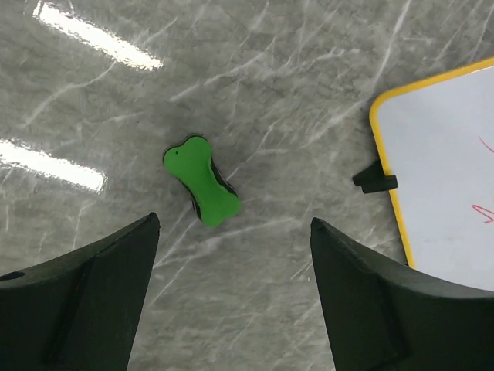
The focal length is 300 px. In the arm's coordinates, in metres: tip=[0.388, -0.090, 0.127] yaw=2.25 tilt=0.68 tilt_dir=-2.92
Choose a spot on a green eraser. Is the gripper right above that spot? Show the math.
Green eraser: pixel (187, 160)
Spot straight below the gripper: (198, 177)
Gap right in the picture ≈ -0.007 m
Gap up in the picture ≈ 0.013 m
Picture right, in the arm's axes = (cos(yaw), sin(yaw)) = (cos(2.25), sin(2.25)) = (-0.628, 0.778)
Picture up, in the arm's axes = (-sin(yaw), cos(yaw)) = (-0.778, -0.628)
Move = gap right * picture right + gap up * picture up = -0.007 * (-0.628, 0.778) + 0.013 * (-0.778, -0.628) = (-0.006, -0.014) m
Target = tip + move = (0.388, -0.090) + (-0.006, -0.014) = (0.382, -0.104) m
Length of the move = sqrt((-0.006)^2 + (-0.014)^2) = 0.015 m
Lined up (within 0.02 m)? 0.015 < 0.02, so yes
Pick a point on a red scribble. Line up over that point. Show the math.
Red scribble: pixel (479, 209)
Spot straight below the gripper: (198, 177)
Gap right in the picture ≈ 0.248 m
Gap up in the picture ≈ -0.035 m
Picture right, in the arm's axes = (cos(yaw), sin(yaw)) = (cos(2.25), sin(2.25)) = (-0.628, 0.778)
Picture up, in the arm's axes = (-sin(yaw), cos(yaw)) = (-0.778, -0.628)
Move = gap right * picture right + gap up * picture up = 0.248 * (-0.628, 0.778) + (-0.035) * (-0.778, -0.628) = (-0.129, 0.215) m
Target = tip + move = (0.388, -0.090) + (-0.129, 0.215) = (0.259, 0.125) m
Length of the move = sqrt((-0.129)^2 + 0.215^2) = 0.251 m
Already lined up (within 0.02 m)? 0.251 >= 0.02, so no
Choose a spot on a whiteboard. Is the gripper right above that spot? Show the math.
Whiteboard: pixel (433, 124)
Spot straight below the gripper: (198, 177)
Gap right in the picture ≈ 0.191 m
Gap up in the picture ≈ 0.041 m
Picture right, in the arm's axes = (cos(yaw), sin(yaw)) = (cos(2.25), sin(2.25)) = (-0.628, 0.778)
Picture up, in the arm's axes = (-sin(yaw), cos(yaw)) = (-0.778, -0.628)
Move = gap right * picture right + gap up * picture up = 0.191 * (-0.628, 0.778) + 0.041 * (-0.778, -0.628) = (-0.152, 0.123) m
Target = tip + move = (0.388, -0.090) + (-0.152, 0.123) = (0.236, 0.033) m
Length of the move = sqrt((-0.152)^2 + 0.123^2) = 0.196 m
Lined up (within 0.02 m)? 0.196 >= 0.02, so no
